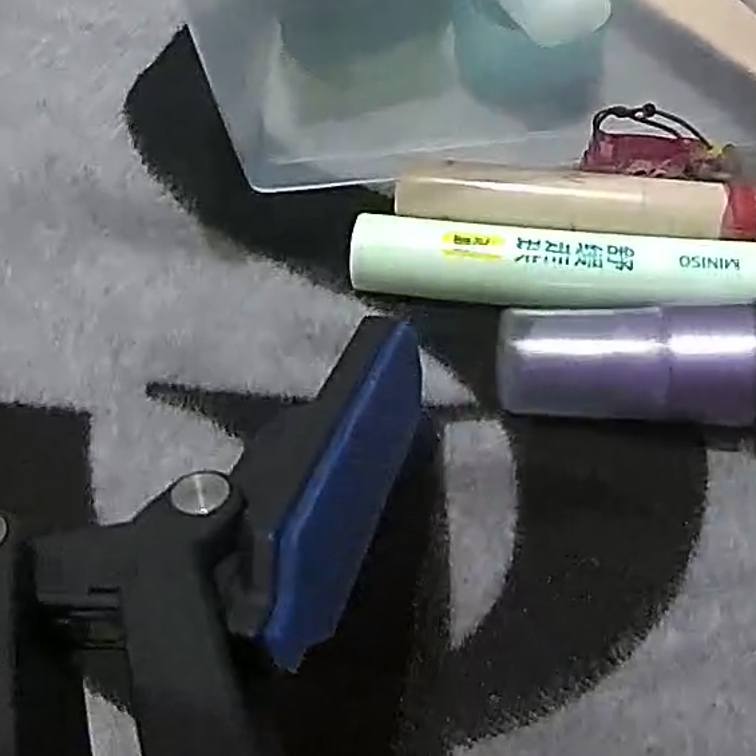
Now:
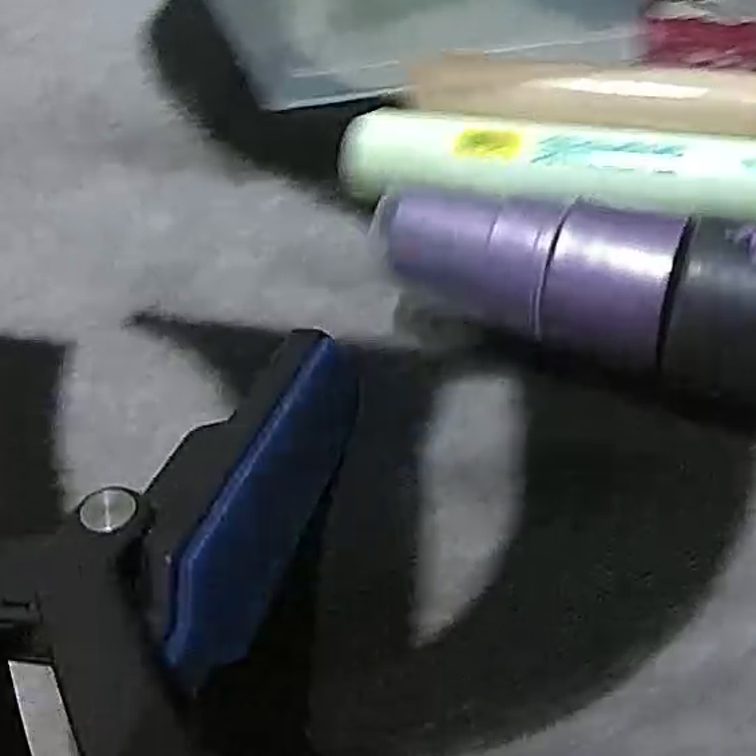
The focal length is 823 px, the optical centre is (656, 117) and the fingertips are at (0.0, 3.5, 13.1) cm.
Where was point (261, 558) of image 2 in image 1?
[352, 536]
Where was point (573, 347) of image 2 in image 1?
[559, 402]
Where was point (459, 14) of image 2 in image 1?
[419, 111]
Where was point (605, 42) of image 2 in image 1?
[546, 142]
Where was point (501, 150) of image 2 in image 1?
[484, 250]
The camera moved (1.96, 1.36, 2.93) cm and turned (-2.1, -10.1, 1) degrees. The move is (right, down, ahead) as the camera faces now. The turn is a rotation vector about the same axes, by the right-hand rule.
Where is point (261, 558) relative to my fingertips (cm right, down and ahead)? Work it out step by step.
Match in image 1: (352, 536)
Lens distortion: significant, but it mostly cancels in the depth
Without the rotation = (352, 536) rotated by (2.1, 10.1, -1) degrees = (519, 484)
Parallax in x = 519 − 261 = 258 px
Pixels from centre = 519 − 656 = -137 px
Depth = (focal length × move right − pixels from centre × move ahead) / parallax = (823 × 1.96 − (-137) × 2.93) / 258 = (1613.08 − (-401.41)) / 258 = 2014.49 / 258 = 7.8 cm
Right of the camera ≈ -4.6 cm
Down from the camera ≈ 5.2 cm
Offset = (right, down, depth) − fingertips = (-4.6, 5.2, 7.8) − (0.0, 3.5, 13.1) = (-4.6, 1.7, -5.3) cm
Between the fingers? no
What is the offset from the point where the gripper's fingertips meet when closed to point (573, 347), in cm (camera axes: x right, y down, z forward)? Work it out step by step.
Match in image 1: (559, 402)
Lens distortion: small
Without the rotation = (559, 402) rotated by (2.1, 10.1, -1) degrees = (710, 368)
Parallax in x = 710 − 573 = 137 px
Pixels from centre = 710 − 656 = 54 px
Depth = (focal length × move right − pixels from centre × move ahead) / parallax = (823 × 1.96 − 54 × 2.93) / 137 = (1613.08 − 158.22) / 137 = 1454.86 / 137 = 10.6 cm
Right of the camera = (x − centre x) × depth / focal length = (573 − 656) × 10.6 / 823 = -1.1 cm
Down from the camera = (y − centre y) × depth / focal length = (347 − 117) × 10.6 / 823 = 3.0 cm
Offset = (right, down, depth) − fingertips = (-1.1, 3.0, 10.6) − (0.0, 3.5, 13.1) = (-1.1, -0.5, -2.5) cm
Between the fingers? maybe
